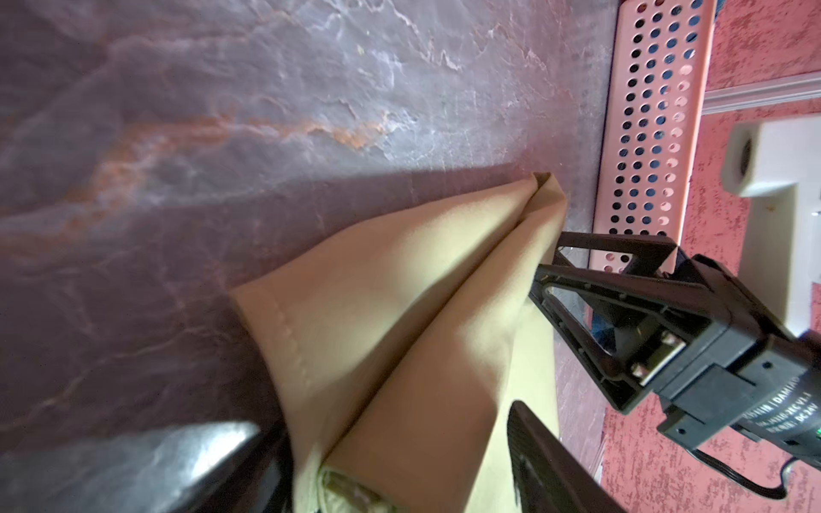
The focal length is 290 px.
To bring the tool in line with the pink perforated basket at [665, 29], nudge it right.
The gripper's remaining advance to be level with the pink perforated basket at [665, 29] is 31.4 centimeters.
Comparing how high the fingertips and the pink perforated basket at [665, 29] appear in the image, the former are lower.
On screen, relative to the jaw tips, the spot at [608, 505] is lower.
